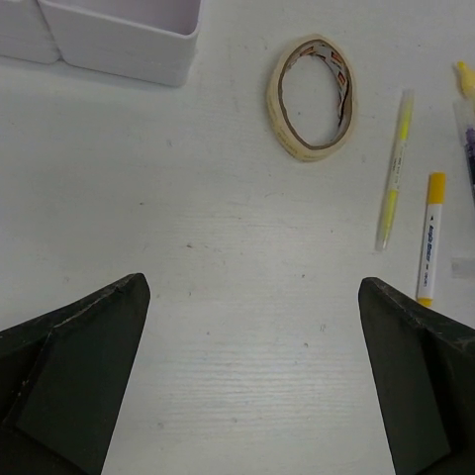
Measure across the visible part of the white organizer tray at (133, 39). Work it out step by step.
Real span: about 9.5 cm
Edge pixels: (56, 43), (195, 43)
Span in pixels = 195 - 56 = 139 px
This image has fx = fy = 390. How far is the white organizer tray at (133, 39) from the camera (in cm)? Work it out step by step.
Depth = focal length * real span / span in pixels = 390 * 9.5 / 139 = 26.7 cm
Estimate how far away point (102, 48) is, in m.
0.26
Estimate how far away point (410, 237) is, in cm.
34.9
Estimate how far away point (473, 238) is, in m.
0.37
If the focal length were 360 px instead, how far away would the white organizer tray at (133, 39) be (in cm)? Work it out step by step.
Depth = focal length * real span / span in pixels = 360 * 9.5 / 139 = 24.6 cm
